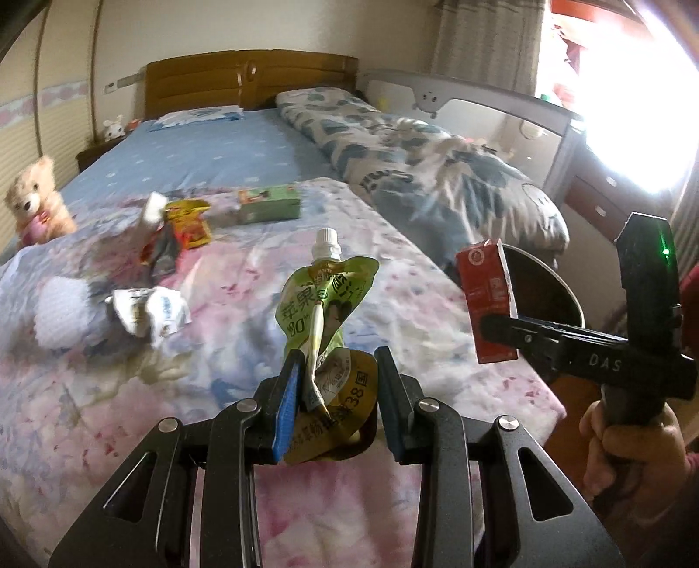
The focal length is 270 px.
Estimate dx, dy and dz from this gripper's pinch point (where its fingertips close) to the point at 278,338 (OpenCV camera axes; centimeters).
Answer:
(-4.8, 0.8, 9.0)

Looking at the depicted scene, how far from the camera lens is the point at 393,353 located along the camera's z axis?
22.2 centimetres

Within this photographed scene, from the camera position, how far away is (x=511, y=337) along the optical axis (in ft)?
0.46

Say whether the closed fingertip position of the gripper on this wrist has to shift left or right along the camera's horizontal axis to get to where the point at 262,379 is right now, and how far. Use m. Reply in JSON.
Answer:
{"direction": "left", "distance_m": 0.056}

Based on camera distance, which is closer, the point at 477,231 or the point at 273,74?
the point at 477,231

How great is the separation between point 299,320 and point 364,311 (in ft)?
0.42

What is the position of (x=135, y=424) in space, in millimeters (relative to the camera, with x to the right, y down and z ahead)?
(-150, 102, 140)

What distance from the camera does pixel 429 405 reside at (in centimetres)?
7.4

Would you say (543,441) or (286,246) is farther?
(286,246)

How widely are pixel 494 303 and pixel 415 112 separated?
64.05 inches

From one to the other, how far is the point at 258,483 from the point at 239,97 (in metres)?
2.37

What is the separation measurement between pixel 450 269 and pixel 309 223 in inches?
9.37

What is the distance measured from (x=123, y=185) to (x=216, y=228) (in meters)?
0.64

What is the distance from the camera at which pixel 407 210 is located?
443mm

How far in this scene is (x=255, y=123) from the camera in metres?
1.33

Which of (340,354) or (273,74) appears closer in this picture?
(340,354)

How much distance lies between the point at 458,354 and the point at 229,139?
1238 mm

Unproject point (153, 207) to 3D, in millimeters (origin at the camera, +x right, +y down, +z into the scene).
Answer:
(-236, -103, 280)

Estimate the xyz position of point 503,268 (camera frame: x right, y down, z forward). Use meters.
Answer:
(0.108, -0.012, 0.151)

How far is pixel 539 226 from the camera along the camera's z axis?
1.577ft

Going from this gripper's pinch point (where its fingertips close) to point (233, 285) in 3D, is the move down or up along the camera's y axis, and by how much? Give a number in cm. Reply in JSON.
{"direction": "up", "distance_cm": 3.6}

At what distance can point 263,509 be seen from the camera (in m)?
0.12

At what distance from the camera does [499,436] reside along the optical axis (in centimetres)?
5.7

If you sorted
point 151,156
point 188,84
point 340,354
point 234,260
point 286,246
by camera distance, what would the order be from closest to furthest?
point 340,354, point 234,260, point 286,246, point 151,156, point 188,84

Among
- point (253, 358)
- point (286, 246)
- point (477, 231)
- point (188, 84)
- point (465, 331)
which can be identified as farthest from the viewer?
point (188, 84)

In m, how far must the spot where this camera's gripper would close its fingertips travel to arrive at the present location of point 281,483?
0.10

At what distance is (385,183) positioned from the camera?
479 millimetres
